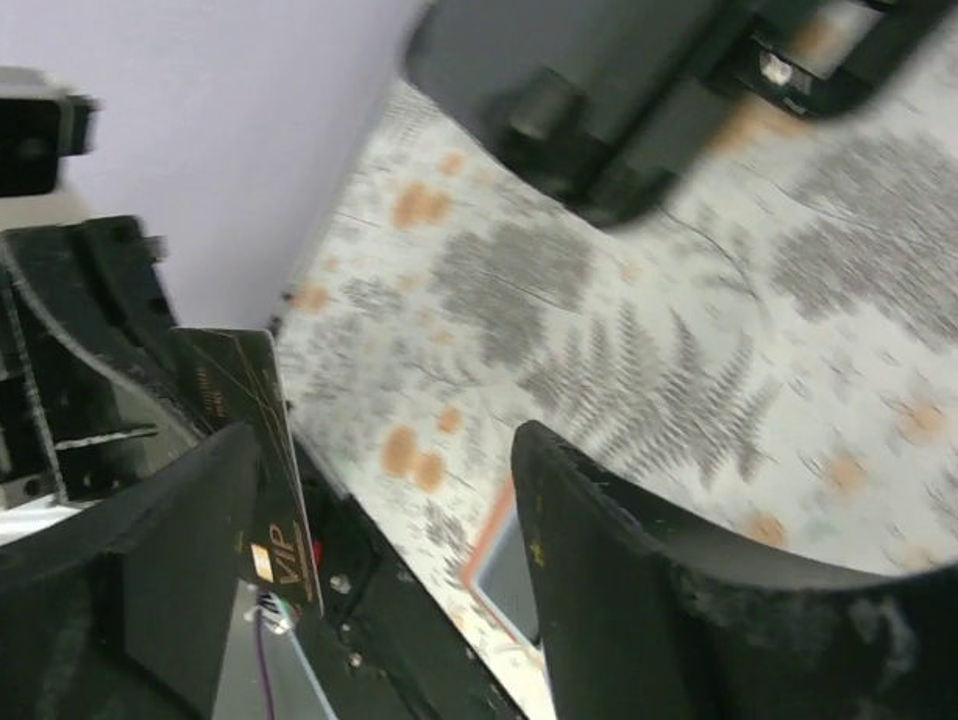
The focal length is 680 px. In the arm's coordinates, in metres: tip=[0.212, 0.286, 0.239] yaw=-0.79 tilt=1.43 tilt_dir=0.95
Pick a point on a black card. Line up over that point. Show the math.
Black card: at (236, 391)
Spot straight below the gripper: (820, 555)
Error right in the picture ≈ -0.055 m
Error up in the picture ≈ 0.027 m
Picture right, in the arm's axes = (cos(yaw), sin(yaw)) = (cos(-0.79), sin(-0.79)) = (0.704, -0.710)
Picture up, in the arm's axes = (-sin(yaw), cos(yaw)) = (0.710, 0.704)
Move = error right × picture right + error up × picture up = -0.055 × (0.704, -0.710) + 0.027 × (0.710, 0.704) = (-0.020, 0.058) m
Target = tip + move = (0.212, 0.286) + (-0.020, 0.058) = (0.192, 0.344) m
Distance to move = √((-0.020)² + 0.058²) = 0.061 m
Lined up before moving (within 0.02 m)? 0.061 ≥ 0.02, so no
